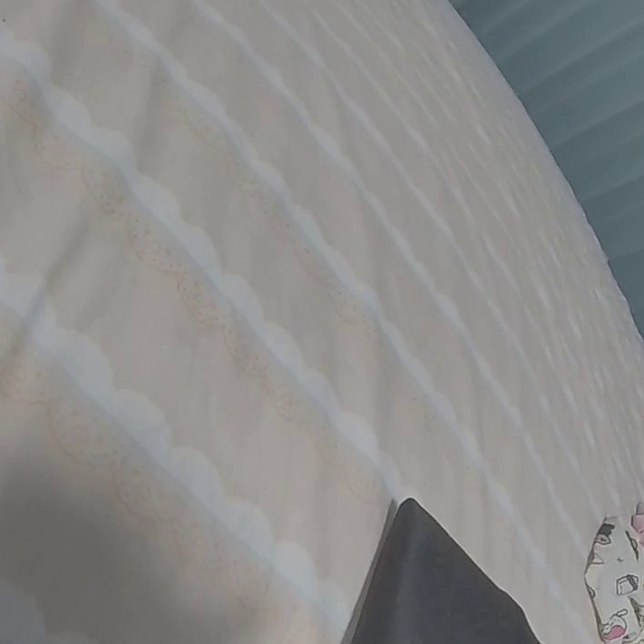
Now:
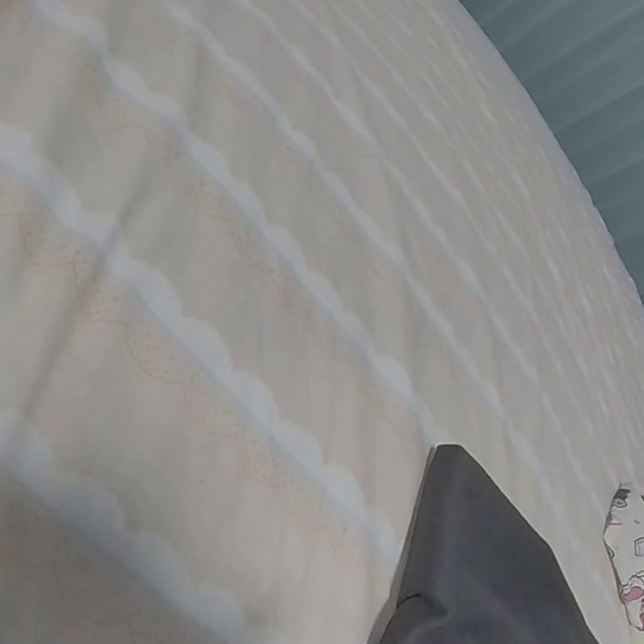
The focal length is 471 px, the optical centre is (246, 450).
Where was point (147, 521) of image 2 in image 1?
[69, 618]
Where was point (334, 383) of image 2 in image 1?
[288, 450]
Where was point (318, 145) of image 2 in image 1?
[287, 177]
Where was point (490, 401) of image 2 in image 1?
[466, 450]
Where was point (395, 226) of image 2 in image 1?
[370, 264]
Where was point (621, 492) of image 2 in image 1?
[605, 527]
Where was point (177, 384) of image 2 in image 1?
[106, 467]
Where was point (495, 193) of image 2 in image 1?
[484, 218]
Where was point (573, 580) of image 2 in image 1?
[549, 627]
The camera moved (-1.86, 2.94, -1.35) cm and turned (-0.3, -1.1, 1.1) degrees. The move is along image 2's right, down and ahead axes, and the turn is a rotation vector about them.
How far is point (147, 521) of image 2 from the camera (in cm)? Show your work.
Match in image 1: (69, 618)
Lens distortion: too large to triangulate
Estimated depth ≈ 15.1 cm
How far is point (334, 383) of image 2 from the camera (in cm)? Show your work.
Match in image 1: (288, 450)
Lens distortion: small
Corrected for the turn = (288, 450) rotated by (0.3, 1.1, -1.1) degrees = (297, 447)
Shift in y = 447 − 383 = 64 px
Pixels from centre = 447 − 450 = -3 px
Depth = (focal length × move down − pixels from centre × move ahead) ÷ shift = (471 × 2.94 − (-3) × (-1.35)) ÷ 64 = (1384.74 − 4.05) ÷ 64 = 1380.69 ÷ 64 = 21.6 cm
